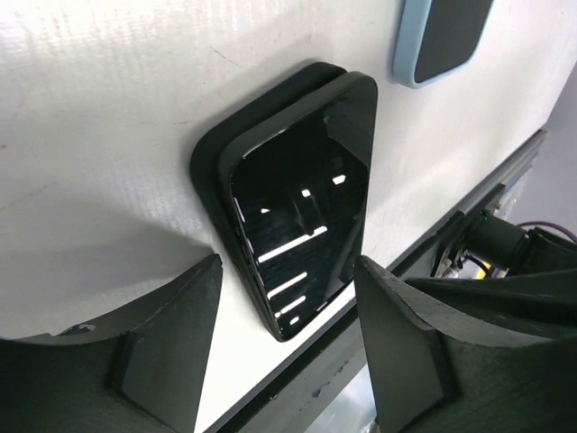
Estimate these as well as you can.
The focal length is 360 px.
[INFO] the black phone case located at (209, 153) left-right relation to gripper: Left
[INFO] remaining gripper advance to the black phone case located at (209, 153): 0.008 metres
